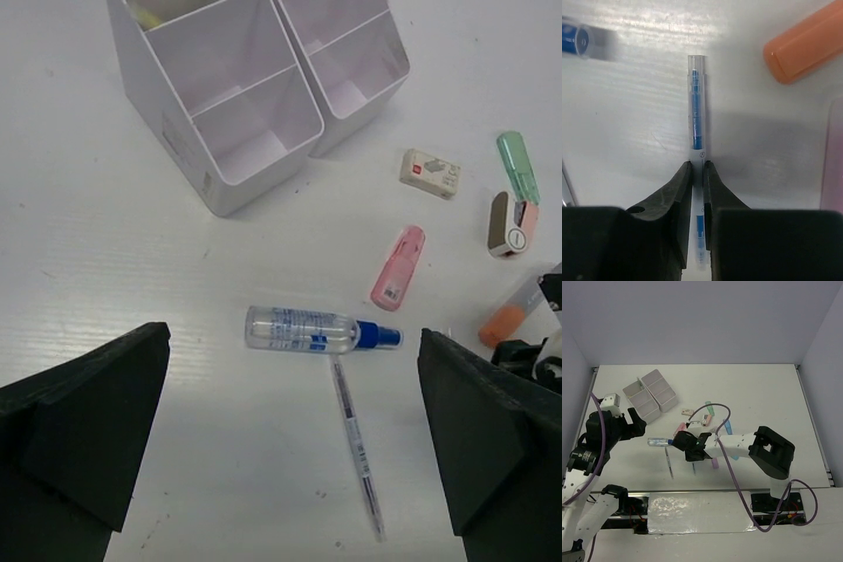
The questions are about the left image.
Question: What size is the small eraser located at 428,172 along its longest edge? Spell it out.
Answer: Six centimetres

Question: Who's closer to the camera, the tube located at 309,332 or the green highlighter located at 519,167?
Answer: The tube

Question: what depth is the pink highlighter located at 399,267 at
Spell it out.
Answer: Forty-one centimetres

